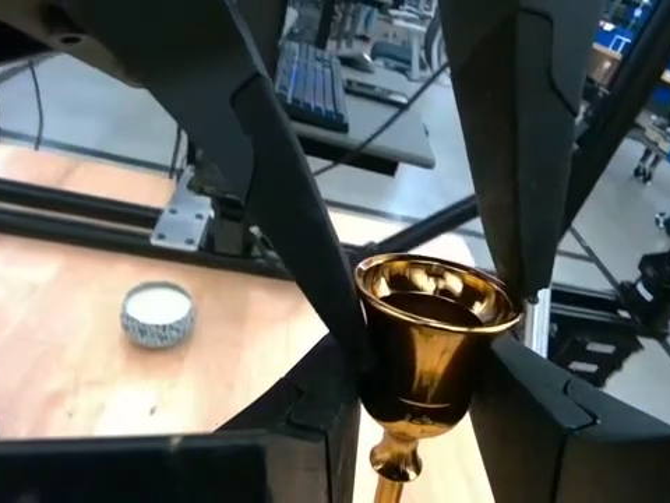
Input: Need depth of the cup @ [436, 302] from the camera.
Output: Somewhere near 0.106 metres.
Input: Tell me the distance between the camera and pixel [109, 358].
Output: Its depth is about 0.361 metres.
Input: Length of the straight line joining pixel [296, 398] and the cup @ [436, 302]?
Output: That's roughly 0.049 metres.
Input: What's the range from the camera to pixel [296, 398]?
Output: Estimated at 0.069 metres.
Input: Depth order question: does pixel [113, 42] come after pixel [148, 366] going away from the camera? (Y/N)
Output: N
Input: From where this photo was taken, how far away is pixel [525, 260]?
Output: I'd say 0.082 metres.
Input: What's the distance from my viewpoint to pixel [517, 122]?
Output: 0.070 metres.
Input: How far is pixel [109, 358] located from pixel [525, 260]?
Output: I get 0.359 metres.
